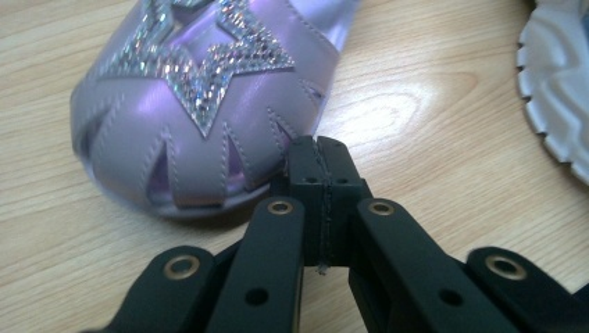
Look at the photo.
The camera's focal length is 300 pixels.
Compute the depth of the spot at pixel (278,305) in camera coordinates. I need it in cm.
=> 4.9
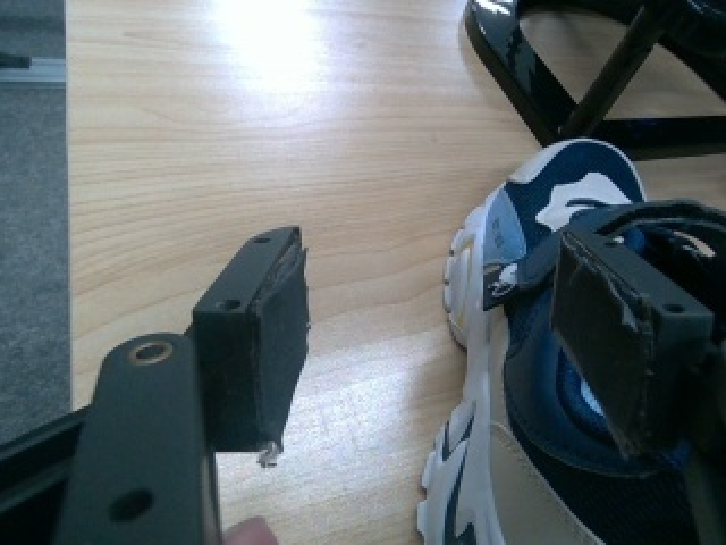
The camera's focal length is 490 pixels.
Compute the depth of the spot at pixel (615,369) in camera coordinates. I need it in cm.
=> 8.0
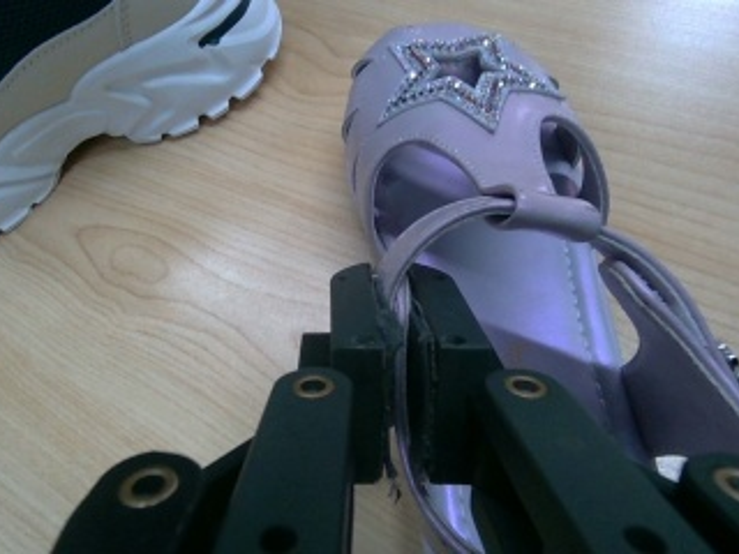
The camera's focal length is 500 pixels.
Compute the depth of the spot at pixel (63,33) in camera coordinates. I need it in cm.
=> 15.5
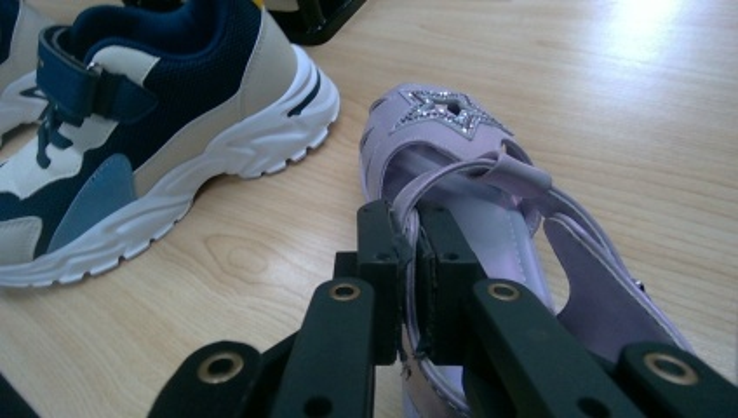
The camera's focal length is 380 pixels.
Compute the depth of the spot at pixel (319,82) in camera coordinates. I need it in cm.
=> 22.8
